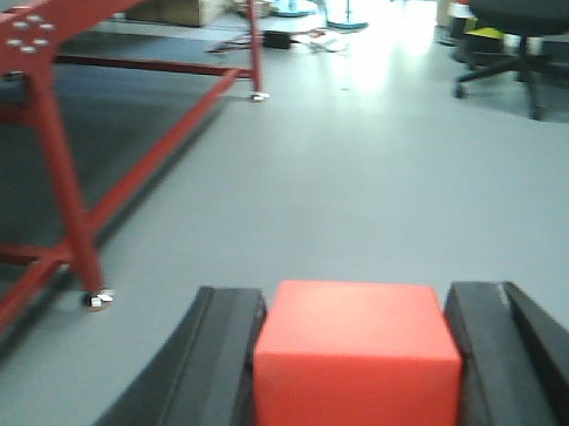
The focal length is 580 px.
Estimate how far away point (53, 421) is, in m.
1.219
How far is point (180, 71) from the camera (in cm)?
262.3
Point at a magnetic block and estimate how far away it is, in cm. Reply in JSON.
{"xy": [357, 359], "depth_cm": 9.1}
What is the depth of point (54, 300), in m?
1.527
